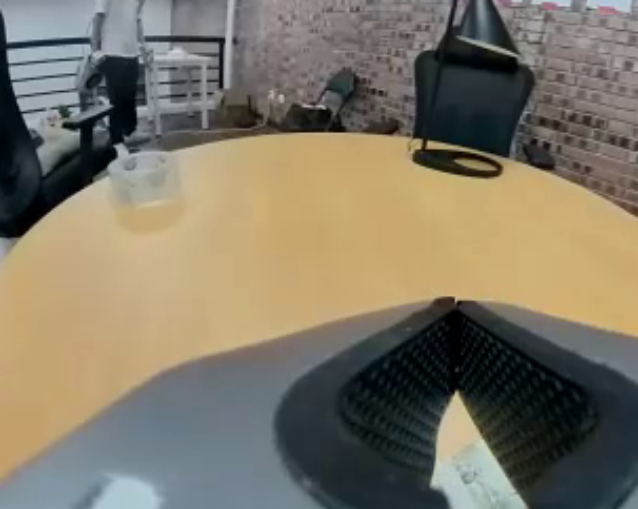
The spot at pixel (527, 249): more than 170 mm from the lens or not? yes
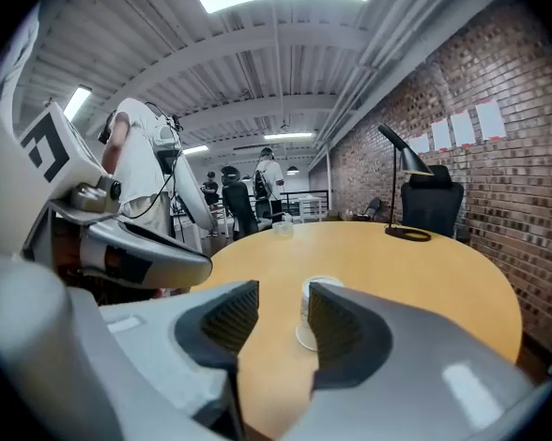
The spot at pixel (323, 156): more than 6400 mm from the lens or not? no
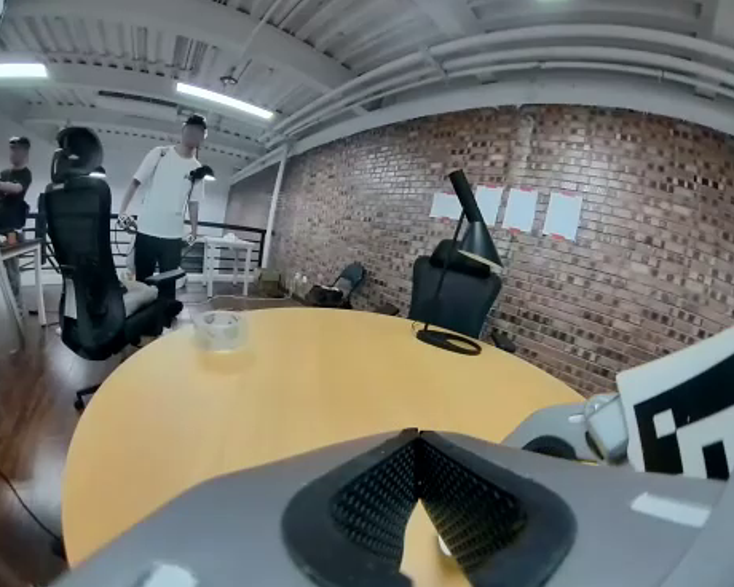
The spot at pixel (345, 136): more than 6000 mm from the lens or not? no
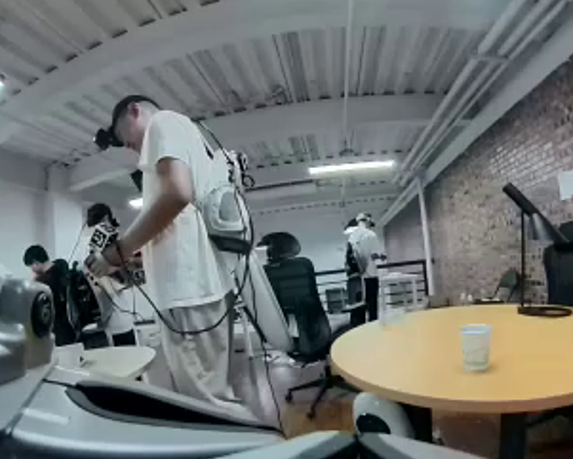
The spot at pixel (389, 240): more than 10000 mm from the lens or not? no
